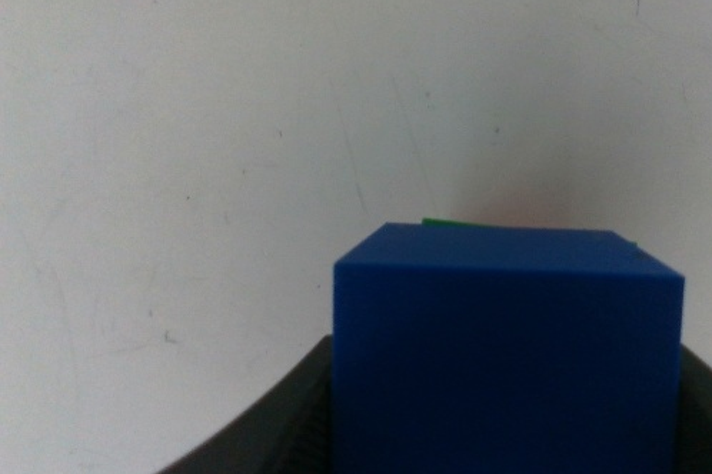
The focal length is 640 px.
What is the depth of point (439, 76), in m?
0.25
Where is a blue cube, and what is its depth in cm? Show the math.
Pixel: (506, 377)
Endpoints: (333, 350), (678, 350)
Apparent size = 678 - 333 = 345 px
True size ~ 5.7 cm
Distance = focal length * true size / apparent size = 640 * 5.7 / 345 = 10.6 cm
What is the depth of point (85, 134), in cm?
23.9
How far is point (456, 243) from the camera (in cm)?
14.9
